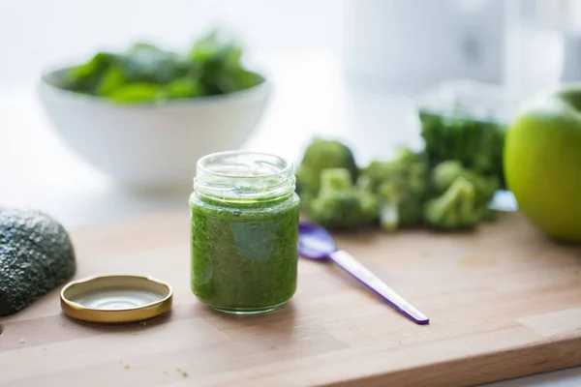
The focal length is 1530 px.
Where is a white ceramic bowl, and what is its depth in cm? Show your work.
Position in the image: (151, 131)
Endpoints: (54, 129), (252, 131)
Apparent size = √((252 - 54)² + (131 - 129)²) = 198 px
Real size ≈ 13.2 cm
Distance from the camera = focal length · real size / apparent size = 1530 · 13.2 / 198 = 102.0 cm
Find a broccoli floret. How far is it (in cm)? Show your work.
Position in the image: (398, 188)
Endpoints: (398, 149), (399, 226)
Apparent size = √((399 - 398)² + (226 - 149)²) = 77 px
Real size ≈ 5.1 cm
Distance from the camera = focal length · real size / apparent size = 1530 · 5.1 / 77 = 101.3 cm
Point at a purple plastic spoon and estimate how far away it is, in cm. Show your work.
Position in the image: (327, 250)
Endpoints: (298, 228), (428, 322)
Apparent size = √((428 - 298)² + (322 - 228)²) = 160 px
Real size ≈ 9.8 cm
Distance from the camera = focal length · real size / apparent size = 1530 · 9.8 / 160 = 93.7 cm
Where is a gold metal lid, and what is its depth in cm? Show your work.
Position in the image: (116, 298)
Endpoints: (61, 300), (172, 297)
Apparent size = √((172 - 61)² + (300 - 297)²) = 111 px
Real size ≈ 6.3 cm
Distance from the camera = focal length · real size / apparent size = 1530 · 6.3 / 111 = 86.8 cm
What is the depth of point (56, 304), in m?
0.867
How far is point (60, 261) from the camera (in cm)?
89.2
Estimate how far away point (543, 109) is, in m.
0.947
